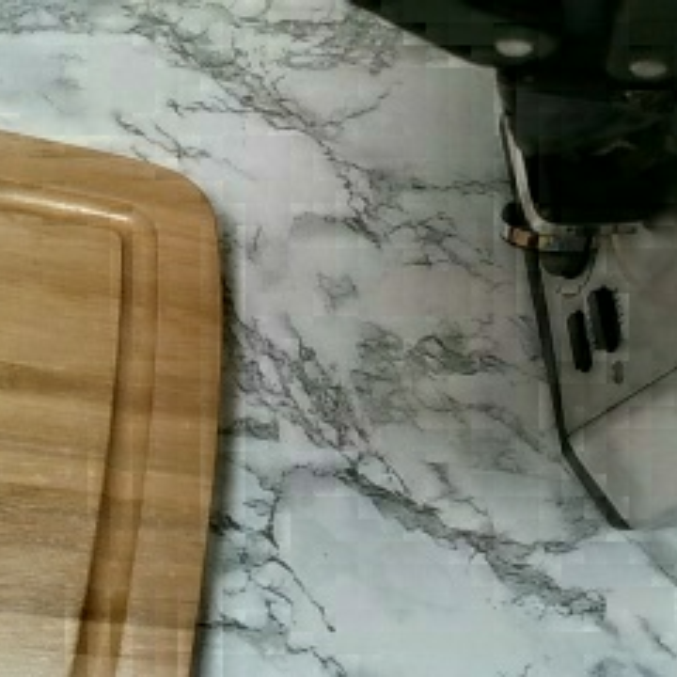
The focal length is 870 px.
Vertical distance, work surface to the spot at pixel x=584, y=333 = 50mm.
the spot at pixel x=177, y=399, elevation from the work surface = 18mm.
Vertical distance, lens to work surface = 247mm.
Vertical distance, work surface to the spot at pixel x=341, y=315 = 0mm.
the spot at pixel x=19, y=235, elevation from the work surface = 19mm.
